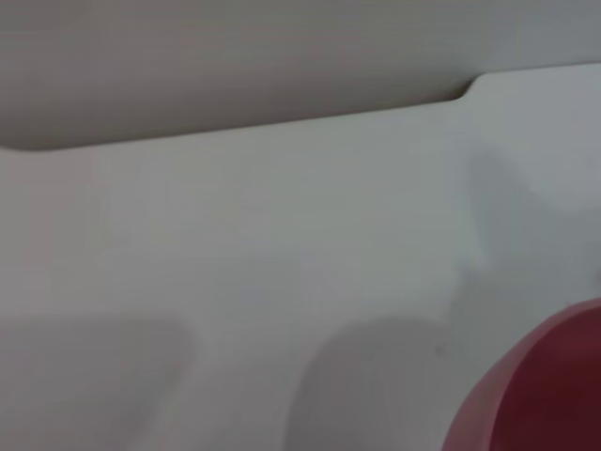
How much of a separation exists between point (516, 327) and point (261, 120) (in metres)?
0.208

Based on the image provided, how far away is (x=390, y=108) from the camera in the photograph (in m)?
0.441

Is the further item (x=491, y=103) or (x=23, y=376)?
(x=491, y=103)

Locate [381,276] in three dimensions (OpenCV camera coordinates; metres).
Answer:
(0.050, 0.028, 0.325)

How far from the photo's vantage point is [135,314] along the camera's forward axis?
26.5 centimetres

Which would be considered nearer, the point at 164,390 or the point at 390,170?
the point at 164,390

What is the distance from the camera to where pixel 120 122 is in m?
0.335

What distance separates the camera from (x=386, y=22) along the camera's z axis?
34.5 cm

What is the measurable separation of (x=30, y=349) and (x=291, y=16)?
20.9 centimetres

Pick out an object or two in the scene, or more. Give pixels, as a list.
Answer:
- bowl (545, 396)

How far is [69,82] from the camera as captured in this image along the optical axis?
29.2 cm

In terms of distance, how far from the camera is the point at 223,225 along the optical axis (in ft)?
1.015

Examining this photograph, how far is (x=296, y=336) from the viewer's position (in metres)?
0.286

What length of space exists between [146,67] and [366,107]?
18.1 cm

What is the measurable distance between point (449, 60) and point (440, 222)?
12.8cm

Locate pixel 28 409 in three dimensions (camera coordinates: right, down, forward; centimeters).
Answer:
(-10.5, 7.2, 22.9)

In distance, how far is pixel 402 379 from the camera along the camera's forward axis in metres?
0.293
